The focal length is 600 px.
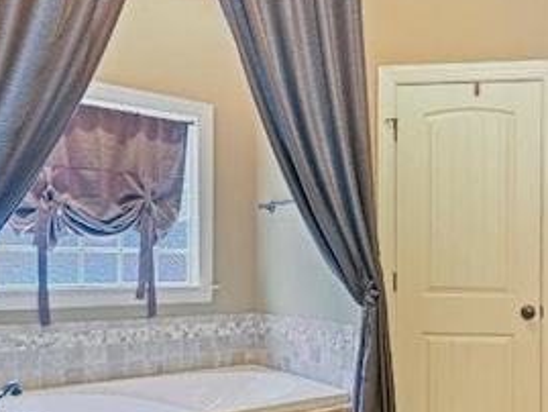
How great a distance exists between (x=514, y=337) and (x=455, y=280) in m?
0.39

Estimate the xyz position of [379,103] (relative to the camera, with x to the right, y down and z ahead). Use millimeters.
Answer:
(524, -486, 2884)

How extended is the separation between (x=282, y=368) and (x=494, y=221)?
5.29 ft

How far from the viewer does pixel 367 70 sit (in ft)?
9.63

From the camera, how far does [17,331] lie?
3243mm

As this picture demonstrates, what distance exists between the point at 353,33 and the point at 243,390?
199cm

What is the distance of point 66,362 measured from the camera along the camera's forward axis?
3318 mm

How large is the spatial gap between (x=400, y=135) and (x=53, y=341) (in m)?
2.07

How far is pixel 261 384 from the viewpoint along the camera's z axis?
3347mm

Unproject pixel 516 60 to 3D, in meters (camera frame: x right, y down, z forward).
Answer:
(1.15, -0.69, 2.74)

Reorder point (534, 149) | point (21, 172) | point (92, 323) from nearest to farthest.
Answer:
point (21, 172) < point (534, 149) < point (92, 323)

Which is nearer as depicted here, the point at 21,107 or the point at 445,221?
the point at 21,107

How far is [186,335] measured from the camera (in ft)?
11.9

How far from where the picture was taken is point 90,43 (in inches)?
89.2

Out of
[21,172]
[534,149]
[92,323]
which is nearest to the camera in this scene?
[21,172]

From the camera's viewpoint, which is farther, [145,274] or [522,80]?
[145,274]

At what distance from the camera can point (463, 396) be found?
8.70 feet

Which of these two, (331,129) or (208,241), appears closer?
(331,129)

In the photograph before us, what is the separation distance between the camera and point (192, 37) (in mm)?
3868

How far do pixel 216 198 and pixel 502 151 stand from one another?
1824mm

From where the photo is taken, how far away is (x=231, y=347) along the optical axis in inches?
148

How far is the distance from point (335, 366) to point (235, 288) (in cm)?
97

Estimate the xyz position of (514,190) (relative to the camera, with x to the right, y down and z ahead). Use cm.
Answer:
(114, -8, 267)
